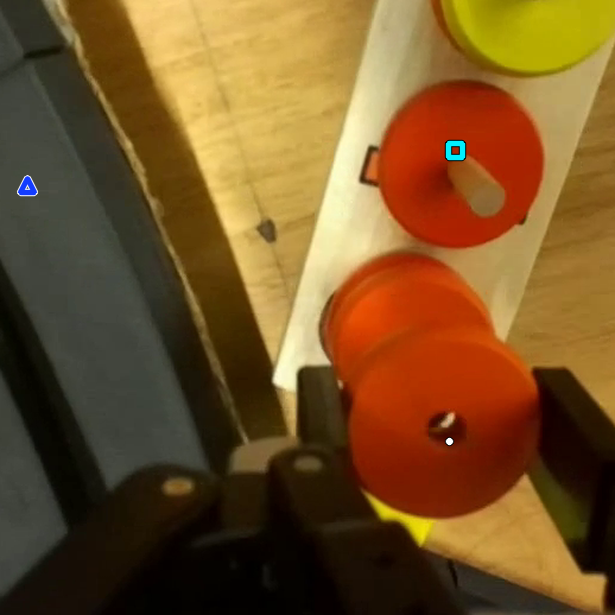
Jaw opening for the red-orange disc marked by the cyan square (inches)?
1.4

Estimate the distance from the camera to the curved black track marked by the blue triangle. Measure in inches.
6.7

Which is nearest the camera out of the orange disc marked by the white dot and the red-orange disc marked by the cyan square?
orange disc

